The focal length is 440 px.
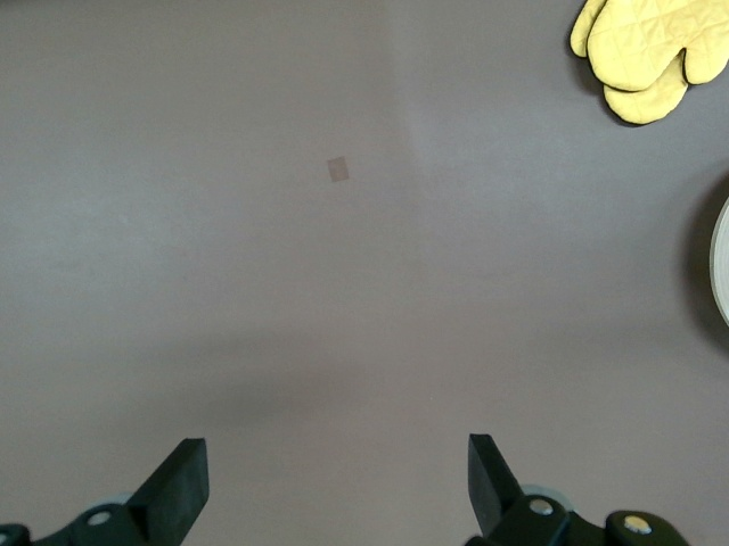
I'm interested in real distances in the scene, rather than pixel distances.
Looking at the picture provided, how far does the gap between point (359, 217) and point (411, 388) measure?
0.240 m

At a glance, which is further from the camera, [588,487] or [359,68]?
[588,487]

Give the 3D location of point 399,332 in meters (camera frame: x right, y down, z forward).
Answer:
(0.042, 0.073, 0.593)

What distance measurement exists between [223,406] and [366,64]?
0.495m

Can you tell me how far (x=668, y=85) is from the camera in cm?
54.4

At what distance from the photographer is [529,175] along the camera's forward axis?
0.572 meters

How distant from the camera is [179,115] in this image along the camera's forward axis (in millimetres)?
574

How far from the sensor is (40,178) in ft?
1.920

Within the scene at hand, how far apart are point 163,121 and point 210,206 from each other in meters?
0.126

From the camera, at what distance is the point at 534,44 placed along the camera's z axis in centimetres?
55.8

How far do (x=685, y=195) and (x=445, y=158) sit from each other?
12.42 inches

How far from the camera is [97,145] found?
1.903 feet

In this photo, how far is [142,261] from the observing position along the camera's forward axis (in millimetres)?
592

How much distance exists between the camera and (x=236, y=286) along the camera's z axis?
0.592 m

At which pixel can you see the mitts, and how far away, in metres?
(649, 56), 0.534 metres

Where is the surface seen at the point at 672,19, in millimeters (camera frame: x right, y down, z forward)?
(367, -312, 529)

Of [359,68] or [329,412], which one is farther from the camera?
[329,412]
